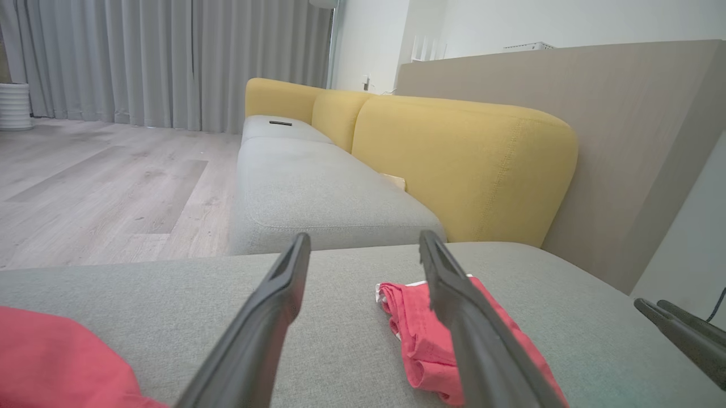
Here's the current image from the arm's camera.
(1) Compare the yellow backrest seen at x=465, y=165 with the spot at x=252, y=145: which one is closer to the camera? Reply in plain English.
Solution: The nearer to the camera, of the yellow backrest seen at x=465, y=165 and the spot at x=252, y=145, is the yellow backrest seen at x=465, y=165.
(2) Is the spot at x=634, y=216 farther from the camera than the spot at x=414, y=105, or is it the other way around? Reply in plain English.
Solution: Between the spot at x=634, y=216 and the spot at x=414, y=105, the more distant from the lens is the spot at x=414, y=105.
(3) please estimate depth for the spot at x=171, y=89
Reply in plain English.
Solution: The camera sees the spot at x=171, y=89 at a depth of 297.9 cm.
(4) Which has the lower depth value, the spot at x=172, y=64 or the spot at x=298, y=216? Reply in plain English.
Solution: Comparing the spot at x=172, y=64 and the spot at x=298, y=216, the smaller distance from the camera belongs to the spot at x=298, y=216.
(5) I need to know if the spot at x=513, y=101 is closer than 60 cm to the camera. (Y/N)
Solution: N
